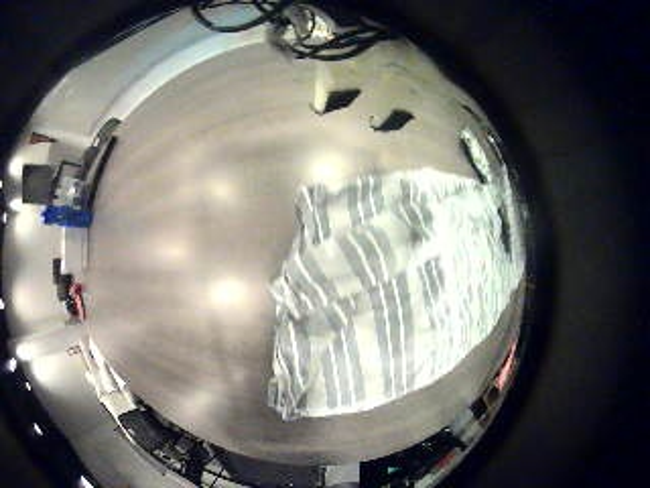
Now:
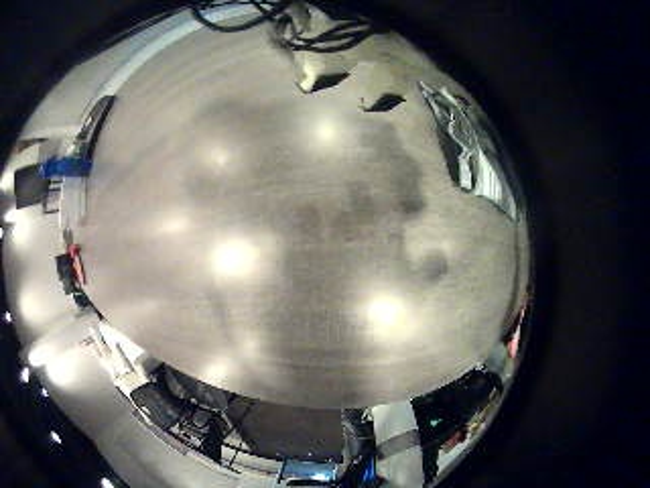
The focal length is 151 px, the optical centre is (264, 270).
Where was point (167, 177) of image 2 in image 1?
[162, 316]
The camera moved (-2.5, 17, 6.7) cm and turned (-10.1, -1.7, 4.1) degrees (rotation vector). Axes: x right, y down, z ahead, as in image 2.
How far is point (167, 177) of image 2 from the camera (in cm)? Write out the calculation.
Same point in image 1: (162, 316)
Lens distortion: too large to triangulate
Depth ~ 15.9 cm
